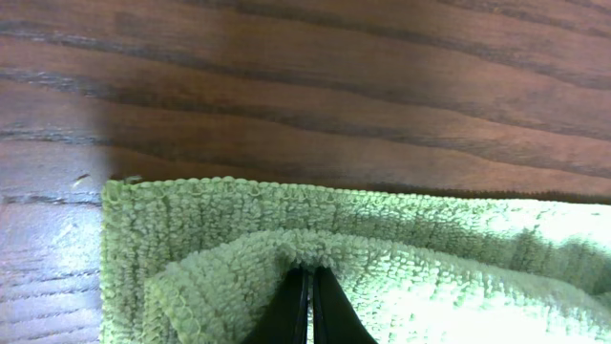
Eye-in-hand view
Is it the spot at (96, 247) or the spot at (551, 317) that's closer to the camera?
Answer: The spot at (96, 247).
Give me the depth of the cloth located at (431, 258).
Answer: 10.2 cm.
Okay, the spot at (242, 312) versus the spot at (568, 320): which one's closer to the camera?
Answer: The spot at (242, 312).
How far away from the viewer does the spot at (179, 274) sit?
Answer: 8.1 cm.
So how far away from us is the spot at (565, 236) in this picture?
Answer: 12.8 cm.
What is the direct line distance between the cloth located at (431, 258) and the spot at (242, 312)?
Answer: 6.2 cm.
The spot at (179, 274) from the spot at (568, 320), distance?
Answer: 14.2 cm.
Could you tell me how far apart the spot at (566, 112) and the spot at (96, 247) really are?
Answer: 16.1 cm.
